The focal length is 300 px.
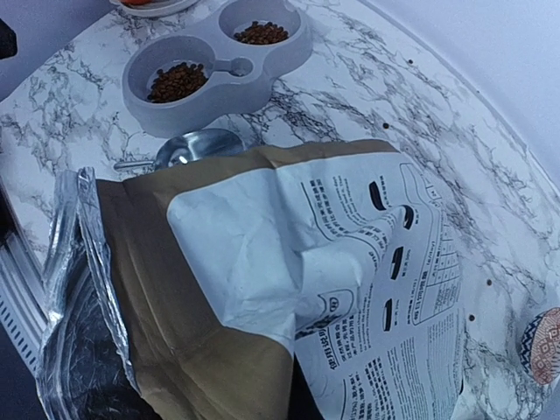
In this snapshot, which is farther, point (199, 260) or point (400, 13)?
point (400, 13)

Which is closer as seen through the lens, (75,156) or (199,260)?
(199,260)

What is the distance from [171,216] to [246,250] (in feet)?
0.097

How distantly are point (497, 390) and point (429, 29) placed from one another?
63.0 centimetres

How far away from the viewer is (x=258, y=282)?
10.0 cm

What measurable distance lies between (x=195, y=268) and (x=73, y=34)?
24.55 inches

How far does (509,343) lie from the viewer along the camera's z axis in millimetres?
329

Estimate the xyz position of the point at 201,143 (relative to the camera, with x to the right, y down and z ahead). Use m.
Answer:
(-0.087, -0.079, 0.360)

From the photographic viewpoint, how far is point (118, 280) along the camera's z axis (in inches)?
3.21

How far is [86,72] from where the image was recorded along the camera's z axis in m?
0.413

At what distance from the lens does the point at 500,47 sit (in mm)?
359

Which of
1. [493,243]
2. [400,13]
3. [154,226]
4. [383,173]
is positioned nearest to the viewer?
[154,226]

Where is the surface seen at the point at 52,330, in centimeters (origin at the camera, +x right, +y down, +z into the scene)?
(-7.6, 4.2, 7.9)

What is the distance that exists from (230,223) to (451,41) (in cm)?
56.4

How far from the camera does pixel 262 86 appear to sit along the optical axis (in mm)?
373

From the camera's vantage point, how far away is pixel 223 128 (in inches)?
15.35

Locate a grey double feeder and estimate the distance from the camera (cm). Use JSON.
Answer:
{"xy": [219, 94], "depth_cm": 36.1}

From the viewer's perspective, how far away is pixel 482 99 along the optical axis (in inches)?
17.23
